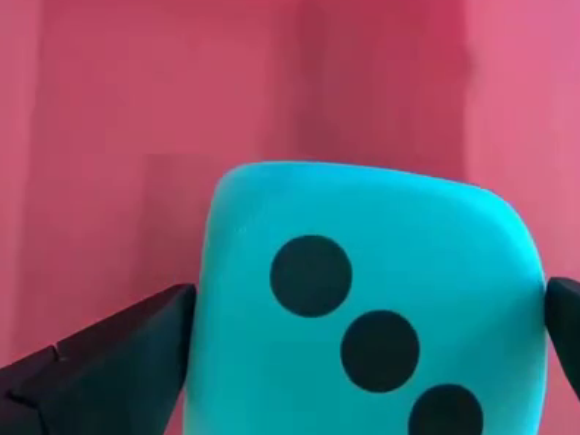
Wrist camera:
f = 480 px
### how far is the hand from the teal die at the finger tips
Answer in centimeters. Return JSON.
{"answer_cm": 1.3}

